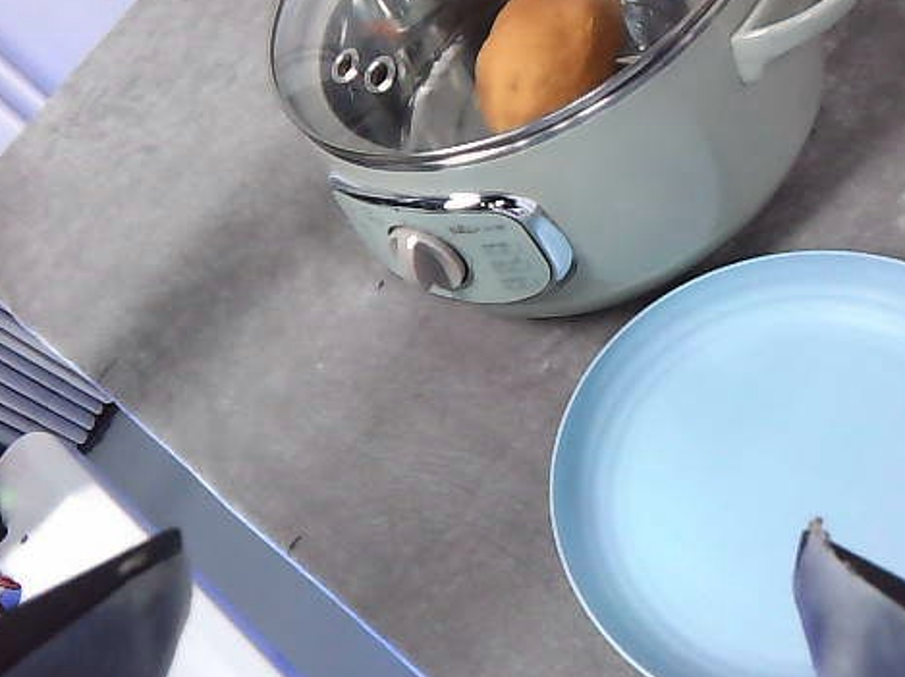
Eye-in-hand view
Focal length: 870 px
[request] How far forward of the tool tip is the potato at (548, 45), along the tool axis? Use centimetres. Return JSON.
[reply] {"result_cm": 31.4}
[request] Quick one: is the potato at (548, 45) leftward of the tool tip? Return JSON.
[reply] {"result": false}
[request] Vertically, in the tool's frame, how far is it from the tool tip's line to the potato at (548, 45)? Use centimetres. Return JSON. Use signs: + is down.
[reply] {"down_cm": -7.3}
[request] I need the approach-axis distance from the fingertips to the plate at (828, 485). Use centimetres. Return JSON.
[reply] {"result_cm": 20.1}
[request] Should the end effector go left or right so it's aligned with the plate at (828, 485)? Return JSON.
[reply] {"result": "right"}
